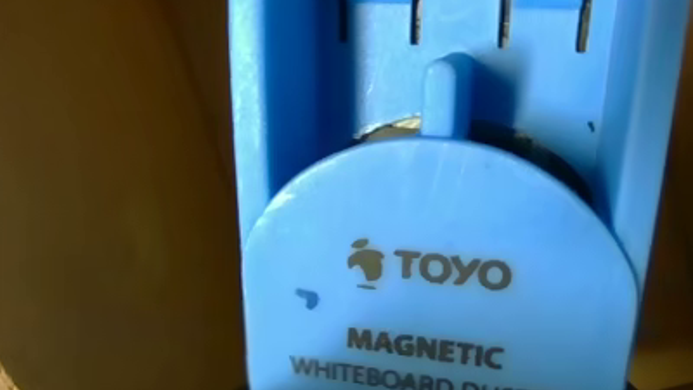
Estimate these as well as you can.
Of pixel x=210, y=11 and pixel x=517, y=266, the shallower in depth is pixel x=517, y=266.
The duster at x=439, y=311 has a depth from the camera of 6.7 centimetres.
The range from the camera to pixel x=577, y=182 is 7.1 centimetres.
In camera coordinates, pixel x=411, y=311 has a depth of 6.8 centimetres.
